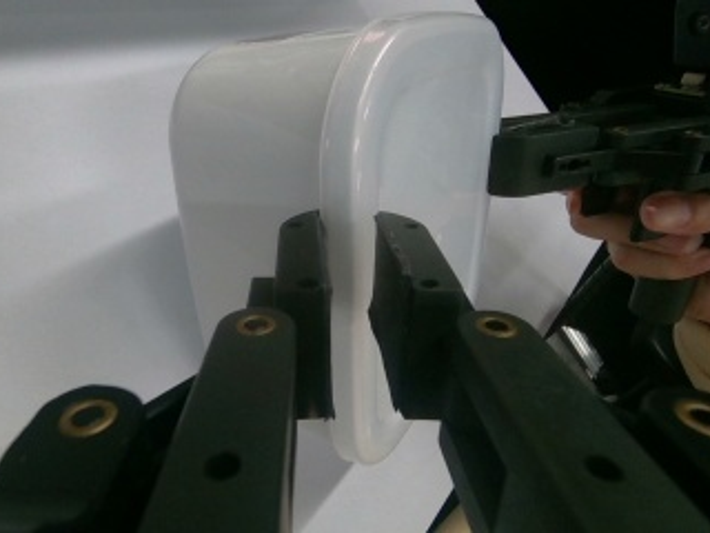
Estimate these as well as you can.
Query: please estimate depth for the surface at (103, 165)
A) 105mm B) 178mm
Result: B)
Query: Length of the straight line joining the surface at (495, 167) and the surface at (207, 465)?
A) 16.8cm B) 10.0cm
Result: A)
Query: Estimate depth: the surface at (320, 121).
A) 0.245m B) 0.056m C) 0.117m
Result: C)
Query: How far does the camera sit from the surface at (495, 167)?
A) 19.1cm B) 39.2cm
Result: A)
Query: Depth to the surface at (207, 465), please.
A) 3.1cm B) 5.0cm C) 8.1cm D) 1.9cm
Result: B)
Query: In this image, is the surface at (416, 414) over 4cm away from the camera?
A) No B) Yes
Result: B)
